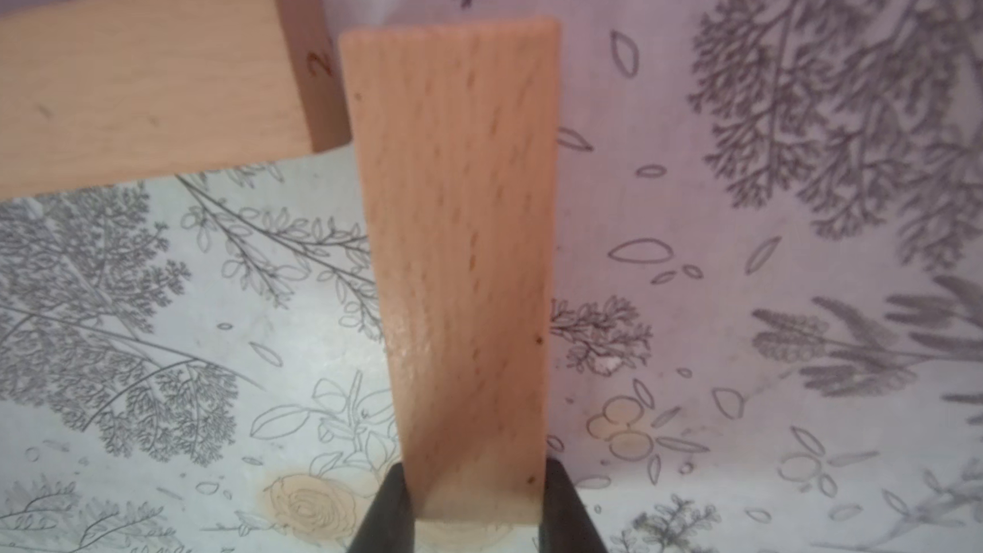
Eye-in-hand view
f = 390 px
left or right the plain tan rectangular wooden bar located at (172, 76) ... Left.
